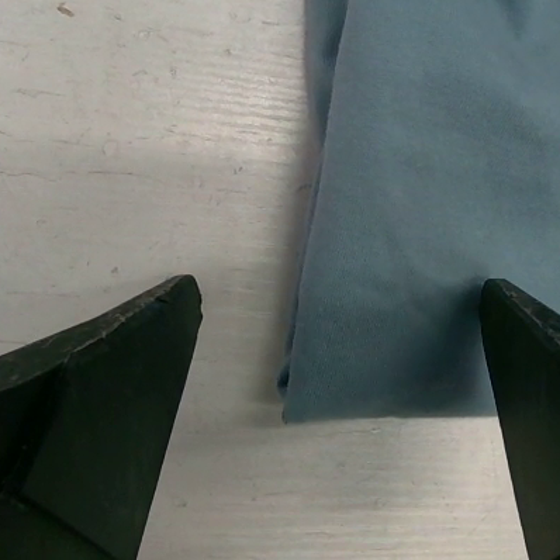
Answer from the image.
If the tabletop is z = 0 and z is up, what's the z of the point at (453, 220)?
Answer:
Around 2.0 centimeters
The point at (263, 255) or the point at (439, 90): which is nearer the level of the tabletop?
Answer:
The point at (263, 255)
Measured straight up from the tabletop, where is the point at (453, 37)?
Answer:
Around 1.7 centimeters
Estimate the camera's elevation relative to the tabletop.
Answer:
Around 15.7 centimeters
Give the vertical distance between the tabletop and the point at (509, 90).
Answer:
Around 2.0 centimeters
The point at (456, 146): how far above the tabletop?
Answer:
Around 2.0 centimeters
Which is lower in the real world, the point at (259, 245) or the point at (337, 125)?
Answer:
The point at (259, 245)
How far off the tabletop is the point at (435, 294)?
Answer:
Around 2.1 centimeters
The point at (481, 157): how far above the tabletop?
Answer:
Around 2.0 centimeters
